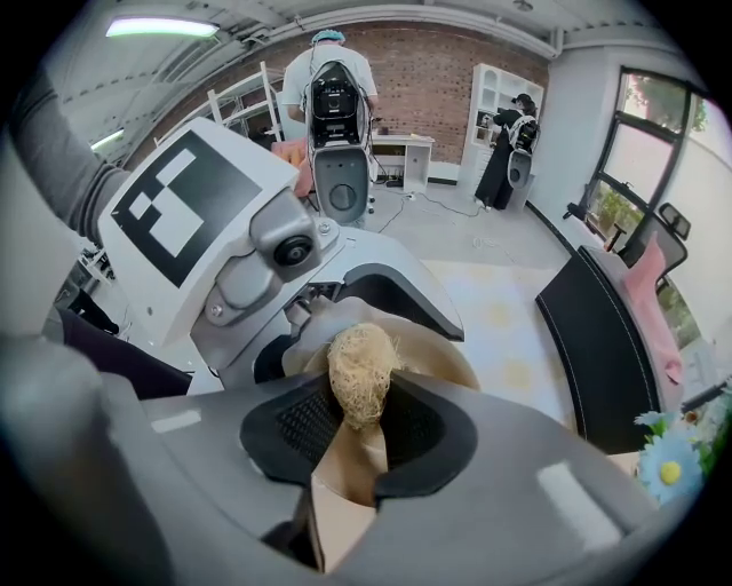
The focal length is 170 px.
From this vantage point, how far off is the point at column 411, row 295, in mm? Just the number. 118
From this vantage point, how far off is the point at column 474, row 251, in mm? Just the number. 1461
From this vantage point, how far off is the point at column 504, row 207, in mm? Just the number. 1918
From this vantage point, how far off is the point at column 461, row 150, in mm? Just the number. 2072
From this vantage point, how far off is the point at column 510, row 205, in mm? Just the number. 2049
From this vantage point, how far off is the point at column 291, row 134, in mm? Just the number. 1775
